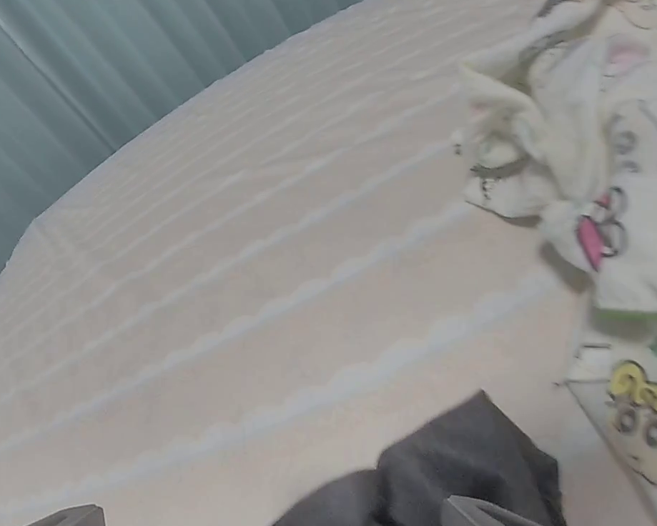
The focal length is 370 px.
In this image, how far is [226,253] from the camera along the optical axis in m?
0.32

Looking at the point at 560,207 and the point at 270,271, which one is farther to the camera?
the point at 270,271

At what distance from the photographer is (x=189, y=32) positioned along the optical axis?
3.779 feet

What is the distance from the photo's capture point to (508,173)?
0.23 meters

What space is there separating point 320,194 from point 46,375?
347 mm

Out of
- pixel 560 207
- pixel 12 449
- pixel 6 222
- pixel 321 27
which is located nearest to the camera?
pixel 560 207

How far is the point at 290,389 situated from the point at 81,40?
4.727 ft

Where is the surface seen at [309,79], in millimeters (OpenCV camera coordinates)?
(-23, -298, 586)

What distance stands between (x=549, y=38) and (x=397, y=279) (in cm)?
16.1

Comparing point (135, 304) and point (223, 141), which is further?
point (223, 141)

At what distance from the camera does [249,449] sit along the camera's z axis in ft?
0.60

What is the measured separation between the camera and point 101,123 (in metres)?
1.20

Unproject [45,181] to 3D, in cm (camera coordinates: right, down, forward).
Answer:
(-114.8, -38.3, 126.6)

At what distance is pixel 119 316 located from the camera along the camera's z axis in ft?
1.08

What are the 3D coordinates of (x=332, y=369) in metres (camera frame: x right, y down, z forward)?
(0.003, 0.059, 0.202)

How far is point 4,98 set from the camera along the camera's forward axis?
40.68 inches

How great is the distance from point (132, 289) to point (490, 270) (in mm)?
333

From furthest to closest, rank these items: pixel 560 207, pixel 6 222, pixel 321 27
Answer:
pixel 6 222
pixel 321 27
pixel 560 207

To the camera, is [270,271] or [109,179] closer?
[270,271]

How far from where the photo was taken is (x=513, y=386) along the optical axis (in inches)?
6.24

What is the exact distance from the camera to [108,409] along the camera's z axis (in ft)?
0.80

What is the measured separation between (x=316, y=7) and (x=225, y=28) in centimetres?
33.5

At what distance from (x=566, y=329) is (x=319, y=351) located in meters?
0.13
